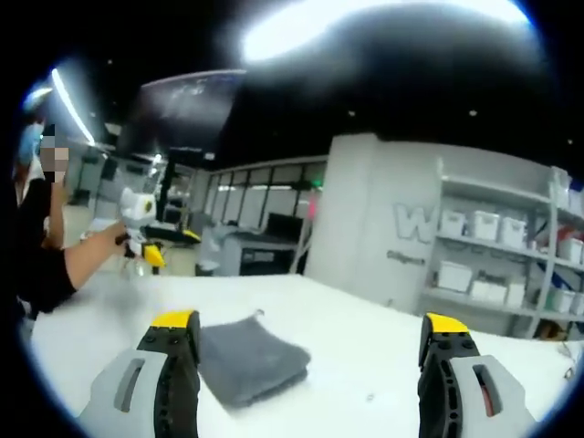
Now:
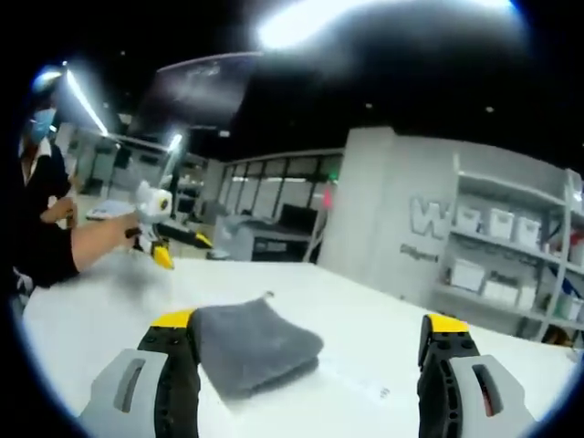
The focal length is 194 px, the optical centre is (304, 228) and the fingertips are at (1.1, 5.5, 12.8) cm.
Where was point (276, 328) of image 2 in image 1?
[268, 344]
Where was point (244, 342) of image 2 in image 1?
[238, 358]
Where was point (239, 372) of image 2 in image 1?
[237, 384]
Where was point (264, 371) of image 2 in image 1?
[259, 383]
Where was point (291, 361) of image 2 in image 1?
[283, 373]
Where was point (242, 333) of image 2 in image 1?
[236, 350]
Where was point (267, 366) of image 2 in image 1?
[262, 378]
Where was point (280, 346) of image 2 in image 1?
[272, 361]
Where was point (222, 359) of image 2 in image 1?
[220, 371]
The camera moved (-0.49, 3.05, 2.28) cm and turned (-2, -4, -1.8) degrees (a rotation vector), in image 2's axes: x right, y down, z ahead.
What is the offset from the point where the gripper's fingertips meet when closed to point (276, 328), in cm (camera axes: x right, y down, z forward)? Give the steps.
Same point in image 1: (268, 344)
Lens distortion: too large to triangulate
Depth ≈ 28.1 cm
Right of the camera ≈ -4.4 cm
Down from the camera ≈ 16.1 cm
Offset = (right, down, depth) − fingertips = (-4.4, 16.1, 28.1) − (1.1, 5.5, 12.8) = (-5.5, 10.6, 15.3) cm
Would the fingertips close on that exact spot? no
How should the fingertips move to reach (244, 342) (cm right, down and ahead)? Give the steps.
Same point in image 1: (238, 358)
Lens distortion: too large to triangulate
Depth ≈ 22.7 cm
Right of the camera ≈ -8.4 cm
Down from the camera ≈ 15.9 cm
Offset = (right, down, depth) − fingertips = (-8.4, 15.9, 22.7) − (1.1, 5.5, 12.8) = (-9.5, 10.4, 9.9) cm
Would the fingertips close on that exact spot? no
